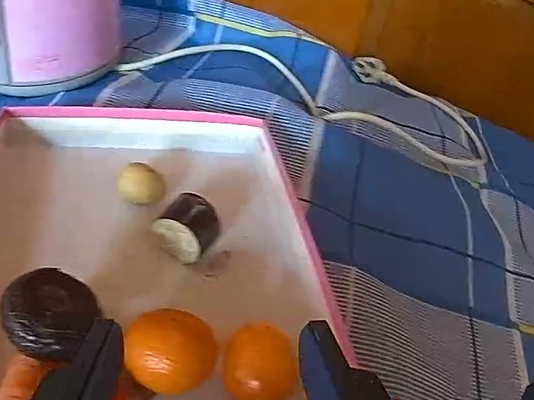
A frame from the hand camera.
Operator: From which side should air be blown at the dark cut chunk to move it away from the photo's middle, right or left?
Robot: Right.
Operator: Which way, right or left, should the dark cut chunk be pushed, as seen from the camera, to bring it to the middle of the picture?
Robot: Right.
